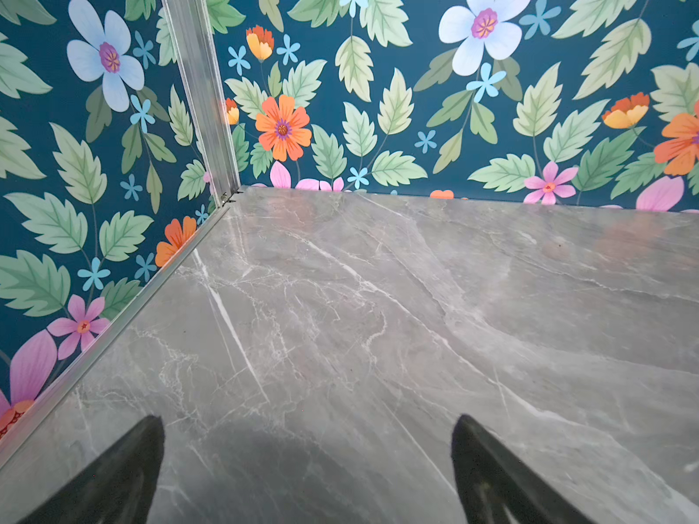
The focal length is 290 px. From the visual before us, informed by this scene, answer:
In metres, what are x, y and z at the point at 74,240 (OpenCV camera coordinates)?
(-0.269, -0.020, 0.252)

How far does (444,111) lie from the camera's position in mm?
414

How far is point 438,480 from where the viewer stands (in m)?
0.172

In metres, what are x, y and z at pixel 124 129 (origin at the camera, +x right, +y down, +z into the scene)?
(-0.254, -0.140, 0.301)

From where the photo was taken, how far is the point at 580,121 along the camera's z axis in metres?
0.402

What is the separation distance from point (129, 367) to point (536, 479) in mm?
255

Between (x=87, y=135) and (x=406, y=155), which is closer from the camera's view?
(x=87, y=135)

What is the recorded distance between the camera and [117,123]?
0.291 metres

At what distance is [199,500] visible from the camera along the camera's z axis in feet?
0.499

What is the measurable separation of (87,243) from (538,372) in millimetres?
411

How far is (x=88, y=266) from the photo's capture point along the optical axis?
266 millimetres

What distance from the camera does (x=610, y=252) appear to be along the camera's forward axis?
342 mm

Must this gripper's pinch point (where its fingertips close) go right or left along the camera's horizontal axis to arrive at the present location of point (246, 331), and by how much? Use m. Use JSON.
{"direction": "left", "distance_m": 0.075}

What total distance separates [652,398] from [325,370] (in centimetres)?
21.4

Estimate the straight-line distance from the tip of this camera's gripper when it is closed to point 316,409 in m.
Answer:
0.112

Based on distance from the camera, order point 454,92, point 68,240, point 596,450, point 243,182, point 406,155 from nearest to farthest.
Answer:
point 596,450
point 68,240
point 454,92
point 406,155
point 243,182

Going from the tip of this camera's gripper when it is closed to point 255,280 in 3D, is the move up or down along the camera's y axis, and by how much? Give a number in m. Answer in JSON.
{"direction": "up", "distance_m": 0.034}

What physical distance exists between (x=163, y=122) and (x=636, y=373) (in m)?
0.520

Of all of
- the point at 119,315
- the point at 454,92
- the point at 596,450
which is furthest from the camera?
the point at 454,92

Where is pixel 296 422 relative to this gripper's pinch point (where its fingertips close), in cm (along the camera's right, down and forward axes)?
(-2.1, 4.7, 9.6)

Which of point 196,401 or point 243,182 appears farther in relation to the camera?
point 243,182

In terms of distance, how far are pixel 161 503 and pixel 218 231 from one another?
26.8 cm

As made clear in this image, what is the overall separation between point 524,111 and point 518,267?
20.6 centimetres

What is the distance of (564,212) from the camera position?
0.403 m

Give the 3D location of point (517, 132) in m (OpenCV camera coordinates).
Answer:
(0.213, -0.157, 0.416)

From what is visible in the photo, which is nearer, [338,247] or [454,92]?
[338,247]

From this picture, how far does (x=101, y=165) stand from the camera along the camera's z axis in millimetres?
275
